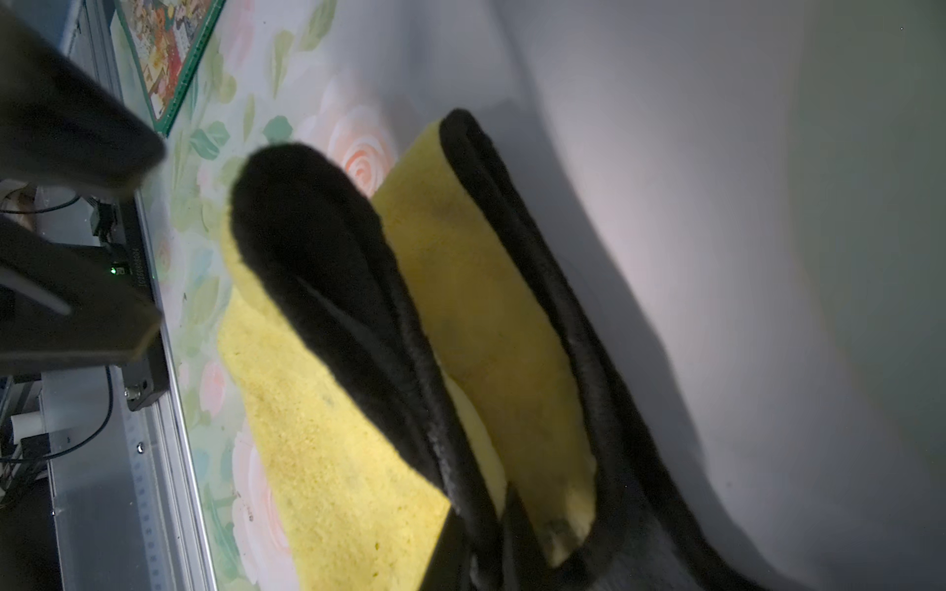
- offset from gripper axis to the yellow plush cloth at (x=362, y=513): left: 4.8 cm, down: 4.3 cm
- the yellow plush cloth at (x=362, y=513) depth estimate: 13.5 cm
